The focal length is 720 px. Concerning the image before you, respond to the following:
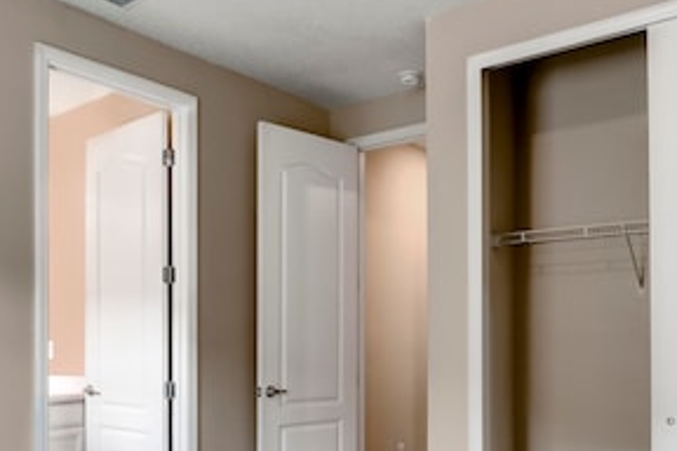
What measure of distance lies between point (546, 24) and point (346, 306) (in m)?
2.02

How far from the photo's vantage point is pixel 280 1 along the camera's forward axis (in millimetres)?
3382

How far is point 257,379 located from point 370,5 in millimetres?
2031

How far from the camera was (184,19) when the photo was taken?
11.6ft

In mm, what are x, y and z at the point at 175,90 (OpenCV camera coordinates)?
(-851, -677, 3828)

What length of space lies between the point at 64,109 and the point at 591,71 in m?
3.45

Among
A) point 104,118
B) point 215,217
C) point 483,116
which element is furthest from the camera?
point 104,118

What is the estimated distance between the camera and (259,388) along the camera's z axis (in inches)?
156

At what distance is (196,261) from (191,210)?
0.27 metres

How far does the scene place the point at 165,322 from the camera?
377 cm

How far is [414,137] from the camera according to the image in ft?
15.1

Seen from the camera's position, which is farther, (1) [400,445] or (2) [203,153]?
(1) [400,445]

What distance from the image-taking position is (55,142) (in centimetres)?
521

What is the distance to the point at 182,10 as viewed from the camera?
3.44 meters

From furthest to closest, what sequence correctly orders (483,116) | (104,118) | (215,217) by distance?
(104,118)
(215,217)
(483,116)

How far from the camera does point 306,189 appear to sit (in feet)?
14.3

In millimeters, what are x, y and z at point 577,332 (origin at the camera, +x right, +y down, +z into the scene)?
(1201, 553, 3638)

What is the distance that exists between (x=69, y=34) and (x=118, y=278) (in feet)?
4.39

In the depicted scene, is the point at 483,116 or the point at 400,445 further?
the point at 400,445

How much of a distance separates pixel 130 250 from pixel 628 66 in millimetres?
2718

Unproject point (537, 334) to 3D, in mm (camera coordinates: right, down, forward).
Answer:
(1033, 583, 3749)

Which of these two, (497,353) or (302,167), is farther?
(302,167)

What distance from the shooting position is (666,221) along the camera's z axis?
9.16 feet
